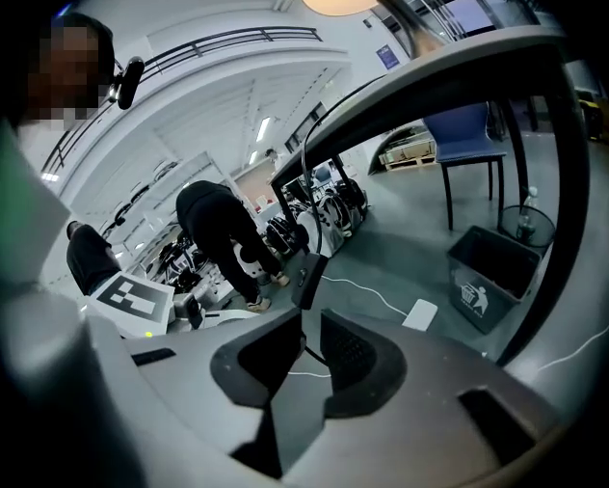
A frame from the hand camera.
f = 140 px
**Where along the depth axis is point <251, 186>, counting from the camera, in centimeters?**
545.5 centimeters

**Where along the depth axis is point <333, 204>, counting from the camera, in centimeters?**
113.3 centimeters

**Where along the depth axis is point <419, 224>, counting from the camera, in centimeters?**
84.6 centimeters

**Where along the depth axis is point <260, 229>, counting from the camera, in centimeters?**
182.3 centimeters

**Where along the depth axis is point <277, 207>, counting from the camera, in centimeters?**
260.8 centimeters

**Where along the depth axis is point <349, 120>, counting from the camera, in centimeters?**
18.4 centimeters

